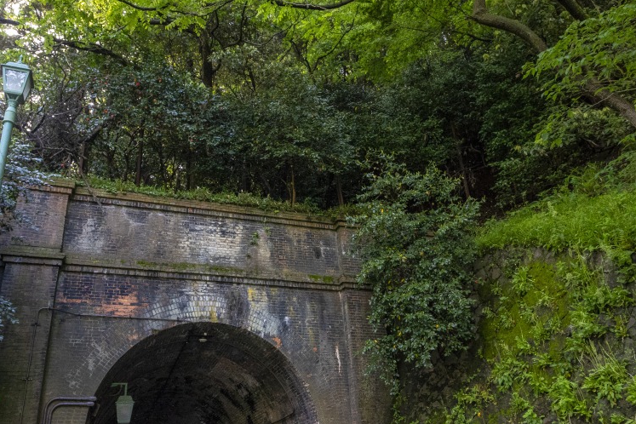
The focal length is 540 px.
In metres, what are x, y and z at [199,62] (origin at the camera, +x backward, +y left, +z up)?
(-16.14, 3.51, 4.35)

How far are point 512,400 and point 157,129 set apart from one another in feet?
30.1

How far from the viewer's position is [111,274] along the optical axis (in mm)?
9296

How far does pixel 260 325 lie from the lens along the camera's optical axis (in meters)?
9.91

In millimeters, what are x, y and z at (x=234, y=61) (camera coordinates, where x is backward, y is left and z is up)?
(-14141, 2173, 3810)

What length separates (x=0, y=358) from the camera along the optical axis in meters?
8.04

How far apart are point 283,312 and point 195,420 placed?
23.7 ft

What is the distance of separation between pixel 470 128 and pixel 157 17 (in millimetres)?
9308

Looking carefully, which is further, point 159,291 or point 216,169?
point 216,169

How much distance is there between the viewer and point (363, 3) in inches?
409

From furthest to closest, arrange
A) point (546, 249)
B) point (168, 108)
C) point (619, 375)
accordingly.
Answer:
point (168, 108)
point (546, 249)
point (619, 375)

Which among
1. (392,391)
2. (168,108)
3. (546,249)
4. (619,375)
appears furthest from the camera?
(168,108)

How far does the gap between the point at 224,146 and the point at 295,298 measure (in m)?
4.08

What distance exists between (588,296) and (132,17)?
7865 mm

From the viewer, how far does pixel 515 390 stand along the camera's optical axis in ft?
24.9

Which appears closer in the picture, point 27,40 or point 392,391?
point 392,391

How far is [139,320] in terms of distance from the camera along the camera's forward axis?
9.19 metres

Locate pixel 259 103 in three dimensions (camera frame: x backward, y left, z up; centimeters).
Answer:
(-1279, 140, 249)

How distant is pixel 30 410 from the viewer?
26.0 feet

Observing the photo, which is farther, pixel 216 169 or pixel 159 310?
pixel 216 169

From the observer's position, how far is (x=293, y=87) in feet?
43.3

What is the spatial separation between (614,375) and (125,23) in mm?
9117

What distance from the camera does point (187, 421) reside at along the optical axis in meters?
15.7
